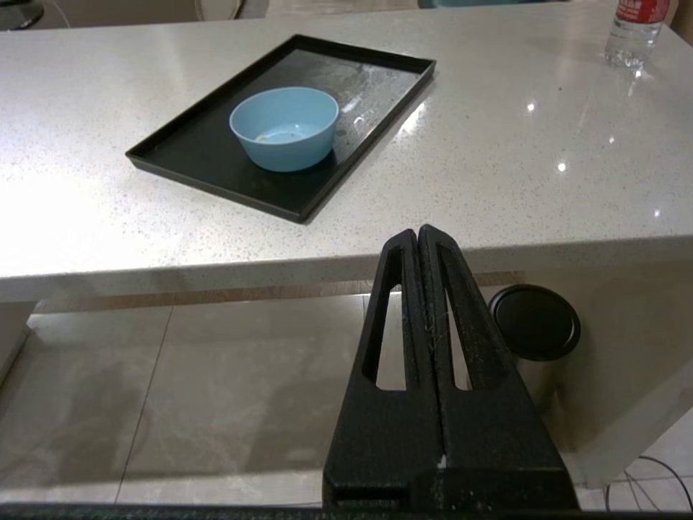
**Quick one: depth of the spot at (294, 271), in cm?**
44.6 cm

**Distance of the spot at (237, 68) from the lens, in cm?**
71.2 cm

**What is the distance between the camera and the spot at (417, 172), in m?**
0.519 m

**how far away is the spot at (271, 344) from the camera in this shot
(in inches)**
54.6 in

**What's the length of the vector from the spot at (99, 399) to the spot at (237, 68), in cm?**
102.4 cm

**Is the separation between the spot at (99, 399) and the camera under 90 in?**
Yes

